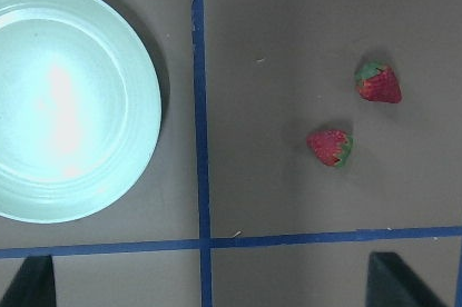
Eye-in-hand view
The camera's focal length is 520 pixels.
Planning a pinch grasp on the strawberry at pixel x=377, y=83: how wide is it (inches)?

1.2 inches

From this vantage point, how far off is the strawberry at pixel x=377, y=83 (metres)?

0.407 metres

